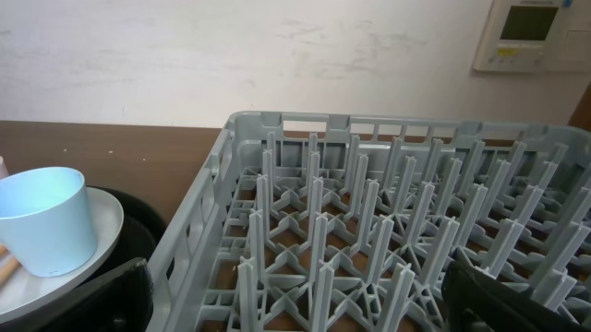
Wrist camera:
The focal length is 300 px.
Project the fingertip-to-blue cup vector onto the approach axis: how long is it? 0.131 m
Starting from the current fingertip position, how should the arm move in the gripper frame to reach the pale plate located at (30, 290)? left: 0.241 m, down: 0.146 m, forward: 0.125 m
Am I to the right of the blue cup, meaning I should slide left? yes
